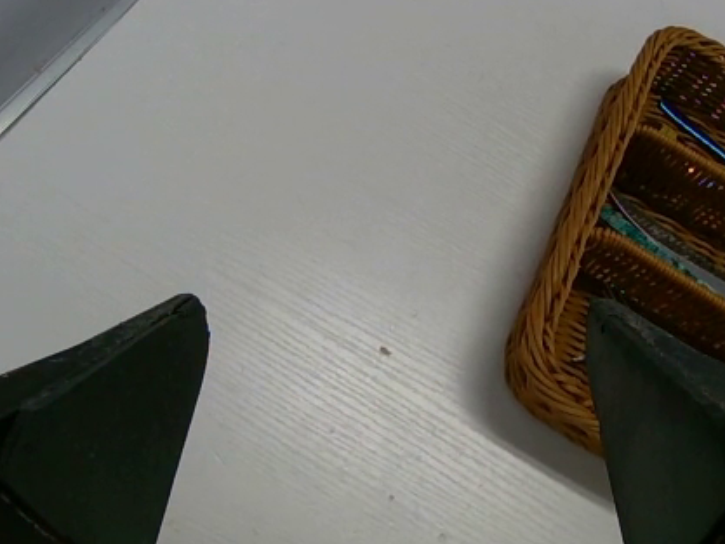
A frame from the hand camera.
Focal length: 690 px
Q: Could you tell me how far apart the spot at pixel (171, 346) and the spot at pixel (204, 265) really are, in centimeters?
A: 27.2
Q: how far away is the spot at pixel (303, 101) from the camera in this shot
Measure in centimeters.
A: 44.5
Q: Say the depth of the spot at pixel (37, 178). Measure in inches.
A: 15.7
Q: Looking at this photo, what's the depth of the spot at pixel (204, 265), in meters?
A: 0.398
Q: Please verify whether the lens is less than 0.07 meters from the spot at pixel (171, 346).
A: No
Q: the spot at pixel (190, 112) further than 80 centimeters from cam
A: No
